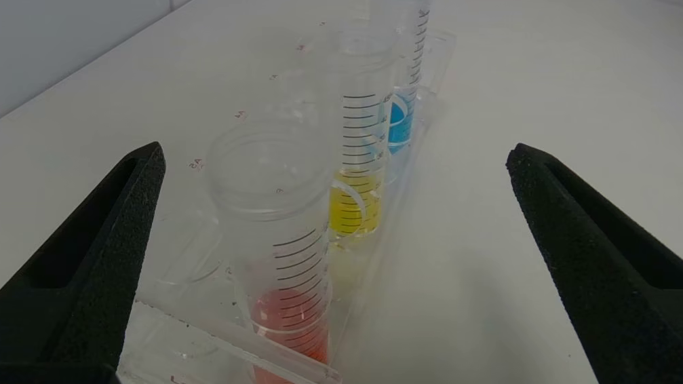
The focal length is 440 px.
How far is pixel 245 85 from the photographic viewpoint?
339mm

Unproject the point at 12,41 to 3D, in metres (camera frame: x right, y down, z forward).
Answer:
(-0.213, -0.097, 0.258)

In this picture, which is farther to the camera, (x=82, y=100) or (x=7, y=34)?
(x=82, y=100)

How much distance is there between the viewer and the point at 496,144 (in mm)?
336

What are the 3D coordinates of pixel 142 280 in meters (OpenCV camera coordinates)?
(-0.098, 0.044, 0.210)

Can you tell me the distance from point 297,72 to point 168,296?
22.5cm

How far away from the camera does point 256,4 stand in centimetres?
44.2

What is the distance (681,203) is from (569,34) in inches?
10.02

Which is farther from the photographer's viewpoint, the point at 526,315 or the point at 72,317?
the point at 526,315

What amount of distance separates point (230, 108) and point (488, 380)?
23.5cm

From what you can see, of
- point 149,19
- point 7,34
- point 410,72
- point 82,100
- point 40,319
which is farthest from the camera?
point 149,19

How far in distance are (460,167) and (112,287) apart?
0.864 feet

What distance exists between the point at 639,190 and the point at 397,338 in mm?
223

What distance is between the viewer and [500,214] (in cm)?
28.5

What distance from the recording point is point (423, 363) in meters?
0.208

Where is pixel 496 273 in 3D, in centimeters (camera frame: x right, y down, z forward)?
(8.4, 4.5, 25.2)

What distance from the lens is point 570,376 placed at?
218mm

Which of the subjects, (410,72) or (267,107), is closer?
(410,72)

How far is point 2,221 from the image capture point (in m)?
0.218

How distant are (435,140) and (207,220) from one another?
176mm

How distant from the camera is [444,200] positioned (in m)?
0.286

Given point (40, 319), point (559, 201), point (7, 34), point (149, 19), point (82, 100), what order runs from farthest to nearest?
point (149, 19) > point (82, 100) > point (7, 34) > point (559, 201) > point (40, 319)

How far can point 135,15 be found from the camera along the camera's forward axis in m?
0.360
